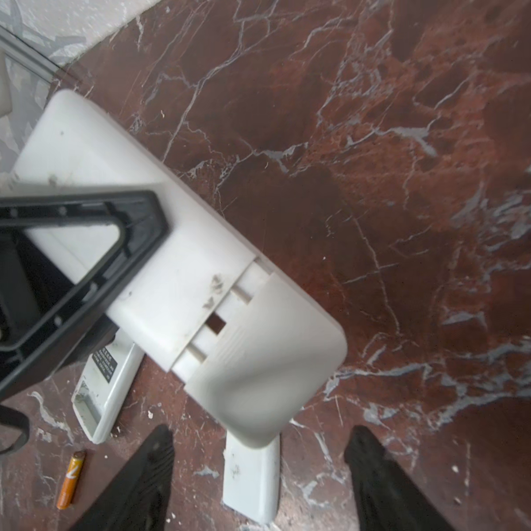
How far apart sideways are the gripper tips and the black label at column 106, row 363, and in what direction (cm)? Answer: Left: 12.2 cm
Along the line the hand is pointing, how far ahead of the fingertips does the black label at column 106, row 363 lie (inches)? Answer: 5.1 in
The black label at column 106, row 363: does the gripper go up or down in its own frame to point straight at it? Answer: Down
